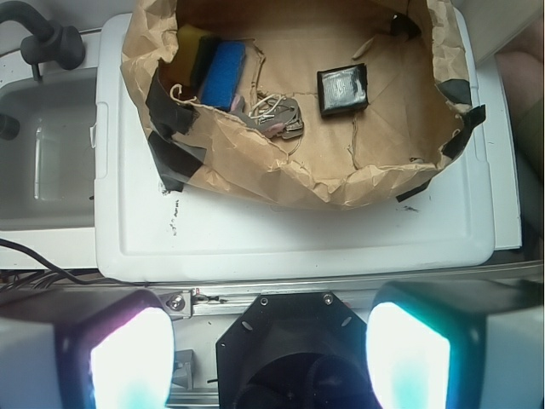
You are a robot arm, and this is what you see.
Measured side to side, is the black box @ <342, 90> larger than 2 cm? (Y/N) Y
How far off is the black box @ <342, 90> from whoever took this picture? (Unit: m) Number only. 0.268
